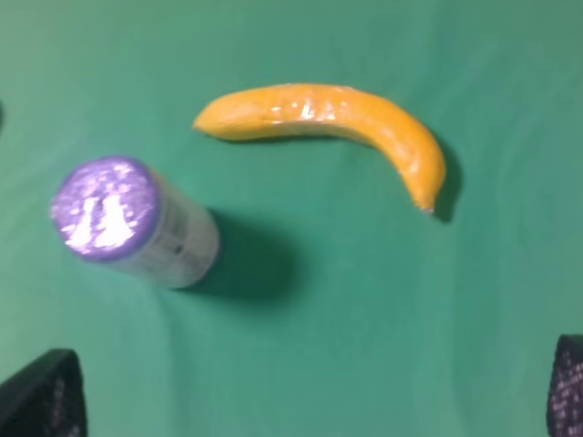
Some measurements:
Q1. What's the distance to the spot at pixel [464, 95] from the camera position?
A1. ~425mm

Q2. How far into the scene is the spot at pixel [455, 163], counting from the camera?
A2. ~414mm

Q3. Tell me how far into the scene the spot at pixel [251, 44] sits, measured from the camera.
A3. ~467mm

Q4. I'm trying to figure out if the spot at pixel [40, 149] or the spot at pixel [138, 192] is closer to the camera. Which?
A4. The spot at pixel [138, 192]

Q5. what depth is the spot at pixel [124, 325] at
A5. ~432mm

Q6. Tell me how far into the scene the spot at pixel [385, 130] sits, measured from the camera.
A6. ~394mm

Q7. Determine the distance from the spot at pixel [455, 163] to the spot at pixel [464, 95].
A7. ~51mm

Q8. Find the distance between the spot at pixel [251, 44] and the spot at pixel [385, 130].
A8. ~141mm

